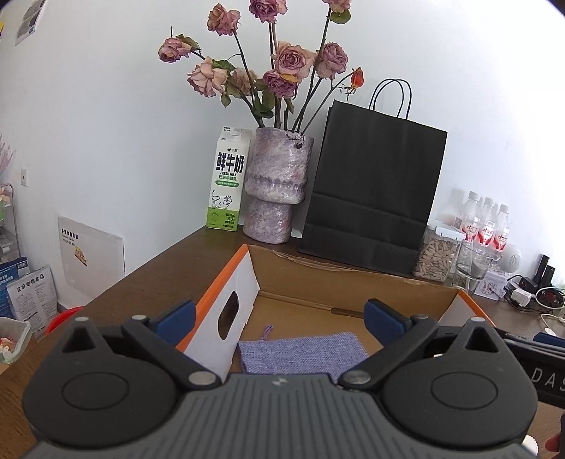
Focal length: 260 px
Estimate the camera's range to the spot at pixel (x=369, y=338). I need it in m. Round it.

0.31 m

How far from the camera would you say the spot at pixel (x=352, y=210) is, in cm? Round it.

52 cm

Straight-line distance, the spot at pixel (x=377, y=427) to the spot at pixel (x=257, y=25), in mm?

763 mm

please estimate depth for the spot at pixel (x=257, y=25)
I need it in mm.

523 mm

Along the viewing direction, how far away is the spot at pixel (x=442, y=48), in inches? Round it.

18 in

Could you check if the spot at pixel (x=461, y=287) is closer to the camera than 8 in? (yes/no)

no

